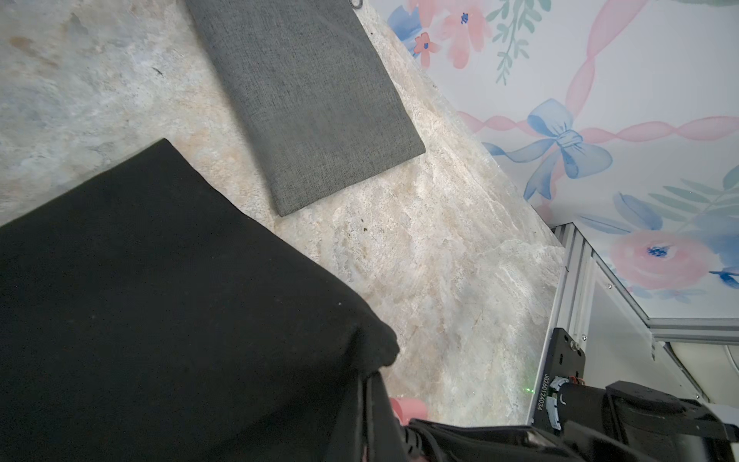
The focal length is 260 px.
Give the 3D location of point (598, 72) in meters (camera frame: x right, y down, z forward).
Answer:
(0.310, -0.202, 0.342)

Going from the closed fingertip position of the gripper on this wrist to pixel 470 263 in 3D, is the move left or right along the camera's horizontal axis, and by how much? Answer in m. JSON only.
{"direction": "right", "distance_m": 0.144}

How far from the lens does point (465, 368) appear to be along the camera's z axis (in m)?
0.309

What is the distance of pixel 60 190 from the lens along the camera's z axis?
18.3 cm

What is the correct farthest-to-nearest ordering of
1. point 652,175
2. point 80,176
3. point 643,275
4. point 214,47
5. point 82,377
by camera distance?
point 643,275 → point 652,175 → point 214,47 → point 80,176 → point 82,377

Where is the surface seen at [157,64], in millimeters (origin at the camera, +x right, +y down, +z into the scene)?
(-184, -143, 231)

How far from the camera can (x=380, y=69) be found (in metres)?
0.324

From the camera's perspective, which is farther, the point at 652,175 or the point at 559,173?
the point at 559,173

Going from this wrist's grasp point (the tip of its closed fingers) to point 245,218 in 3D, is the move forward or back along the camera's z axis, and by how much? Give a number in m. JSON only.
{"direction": "forward", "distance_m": 0.125}

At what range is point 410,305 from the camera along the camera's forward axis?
294 mm

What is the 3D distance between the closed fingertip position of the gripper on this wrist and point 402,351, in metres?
0.196

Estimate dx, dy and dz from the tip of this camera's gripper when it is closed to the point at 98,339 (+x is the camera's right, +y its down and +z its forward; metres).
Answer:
(-0.165, 0.010, 0.065)

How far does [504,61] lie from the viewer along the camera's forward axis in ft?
1.291

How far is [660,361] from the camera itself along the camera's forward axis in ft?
1.740

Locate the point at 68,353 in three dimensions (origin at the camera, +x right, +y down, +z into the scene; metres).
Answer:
(-0.176, 0.066, 0.153)

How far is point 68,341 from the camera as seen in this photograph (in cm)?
15.5

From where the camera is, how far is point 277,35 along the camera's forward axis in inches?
10.35

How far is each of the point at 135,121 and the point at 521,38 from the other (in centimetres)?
47.0

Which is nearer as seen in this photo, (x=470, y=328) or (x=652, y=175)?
(x=470, y=328)

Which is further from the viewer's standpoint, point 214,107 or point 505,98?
point 505,98

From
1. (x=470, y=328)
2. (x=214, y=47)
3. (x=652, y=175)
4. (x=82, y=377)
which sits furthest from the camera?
(x=652, y=175)

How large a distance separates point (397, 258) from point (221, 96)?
239 mm

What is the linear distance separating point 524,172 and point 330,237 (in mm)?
421

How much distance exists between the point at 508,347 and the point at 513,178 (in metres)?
0.313

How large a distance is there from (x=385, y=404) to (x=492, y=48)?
483 millimetres

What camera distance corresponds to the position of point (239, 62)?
23.9 centimetres

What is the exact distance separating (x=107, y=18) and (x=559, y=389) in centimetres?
61.7
